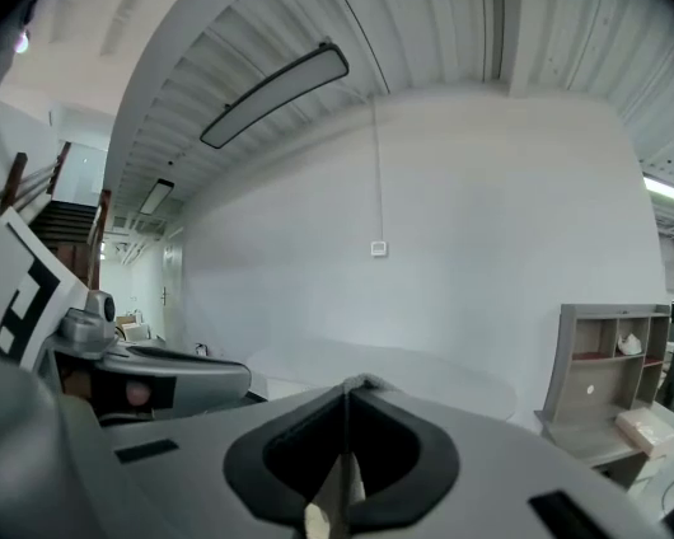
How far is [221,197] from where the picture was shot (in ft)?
6.82

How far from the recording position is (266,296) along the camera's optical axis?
1.52 metres

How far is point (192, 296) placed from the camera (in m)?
2.26

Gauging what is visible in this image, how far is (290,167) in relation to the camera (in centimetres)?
156.7

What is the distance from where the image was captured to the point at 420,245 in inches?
39.90

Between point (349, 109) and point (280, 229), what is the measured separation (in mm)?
1178

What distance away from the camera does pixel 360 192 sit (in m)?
1.23

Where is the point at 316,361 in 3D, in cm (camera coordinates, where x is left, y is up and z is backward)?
(15.0, -63.6, -123.2)

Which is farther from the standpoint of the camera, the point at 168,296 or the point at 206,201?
the point at 168,296

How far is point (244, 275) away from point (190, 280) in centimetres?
137.4

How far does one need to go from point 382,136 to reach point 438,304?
119.3 centimetres

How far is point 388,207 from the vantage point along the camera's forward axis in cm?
112.4

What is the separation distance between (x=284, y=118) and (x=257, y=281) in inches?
57.98

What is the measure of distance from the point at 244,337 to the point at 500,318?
1951mm

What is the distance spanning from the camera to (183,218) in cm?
269.6

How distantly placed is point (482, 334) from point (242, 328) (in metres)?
1.88

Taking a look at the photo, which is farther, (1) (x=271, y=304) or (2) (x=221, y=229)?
(2) (x=221, y=229)

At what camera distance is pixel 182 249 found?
2581mm

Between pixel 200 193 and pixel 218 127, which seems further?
pixel 200 193

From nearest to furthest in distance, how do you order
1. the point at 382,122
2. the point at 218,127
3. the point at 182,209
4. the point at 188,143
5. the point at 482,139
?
1. the point at 482,139
2. the point at 218,127
3. the point at 382,122
4. the point at 188,143
5. the point at 182,209

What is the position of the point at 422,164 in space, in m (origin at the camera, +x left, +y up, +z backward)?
(-0.521, 0.659, -1.060)

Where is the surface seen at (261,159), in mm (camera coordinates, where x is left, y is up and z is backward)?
(778, 1141, -1798)

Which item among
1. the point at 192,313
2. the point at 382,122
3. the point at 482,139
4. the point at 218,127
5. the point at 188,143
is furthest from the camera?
the point at 192,313
